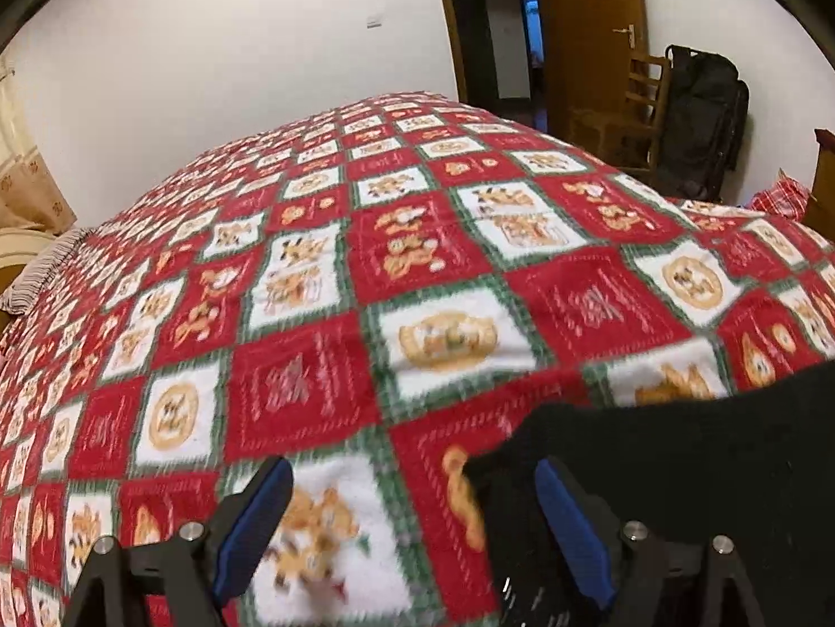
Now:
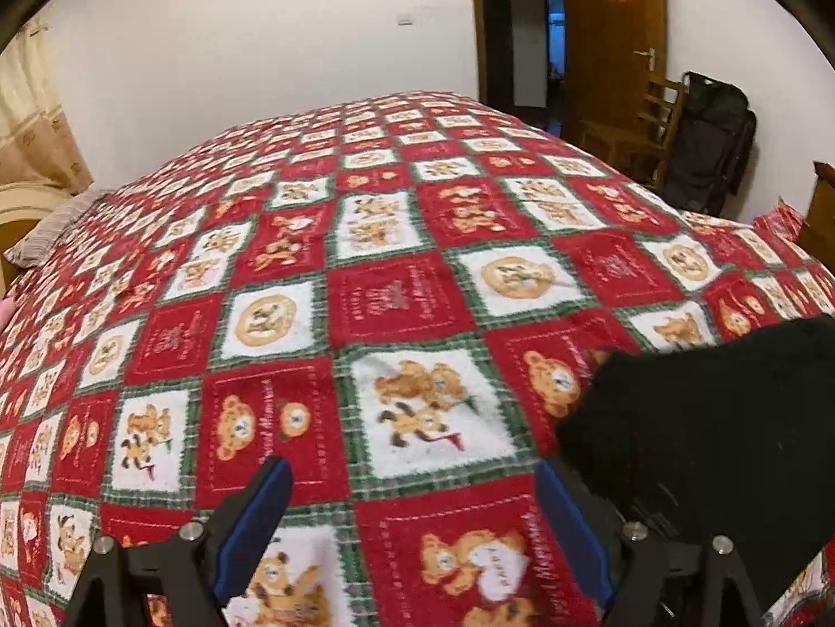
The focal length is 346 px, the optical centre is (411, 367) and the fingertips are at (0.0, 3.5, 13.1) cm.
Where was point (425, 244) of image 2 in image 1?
[343, 300]
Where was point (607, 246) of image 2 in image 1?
[585, 275]
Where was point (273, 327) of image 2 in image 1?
[178, 427]
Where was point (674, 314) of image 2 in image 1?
[672, 369]
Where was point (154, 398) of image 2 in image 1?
[89, 498]
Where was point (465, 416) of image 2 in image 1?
[354, 561]
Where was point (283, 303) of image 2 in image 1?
[188, 396]
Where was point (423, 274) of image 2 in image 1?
[330, 345]
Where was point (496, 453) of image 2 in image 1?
[388, 609]
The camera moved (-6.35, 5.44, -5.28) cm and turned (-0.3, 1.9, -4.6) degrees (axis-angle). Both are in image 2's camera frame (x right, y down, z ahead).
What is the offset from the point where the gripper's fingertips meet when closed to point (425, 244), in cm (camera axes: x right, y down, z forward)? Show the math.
Match in image 1: (343, 300)
Lens distortion: small
Corrected for the turn = (343, 300) rotated by (0.3, -1.9, 4.6) degrees = (337, 292)
Parallax in x = 337 − 425 = -88 px
Pixels from centre = 337 − 411 = -74 px
Depth = (focal length × move right − pixels from centre × move ahead) / parallax = (346 × (-6.35) − (-74) × (-5.28)) / (-88) = (-2197.1 − 390.72) / (-88) = -2587.82 / (-88) = 29.4 cm
Right of the camera ≈ 1.2 cm
Down from the camera ≈ -10.9 cm
From the fingertips = (right, down, depth) − fingertips = (1.2, -10.9, 29.4) − (0.0, 3.5, 13.1) = (1.2, -14.4, 16.3) cm
If I closed now, would that point be between the fingertips? no
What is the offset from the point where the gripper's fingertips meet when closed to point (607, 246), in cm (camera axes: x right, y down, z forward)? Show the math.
Match in image 1: (585, 275)
Lens distortion: too large to triangulate
Depth by eye ≈ 26.1 cm
Right of the camera ≈ 17.6 cm
Down from the camera ≈ -10.8 cm
From the fingertips = (right, down, depth) − fingertips = (17.6, -10.8, 26.1) − (0.0, 3.5, 13.1) = (17.6, -14.3, 13.0) cm
If I closed now, would that point be between the fingertips? no
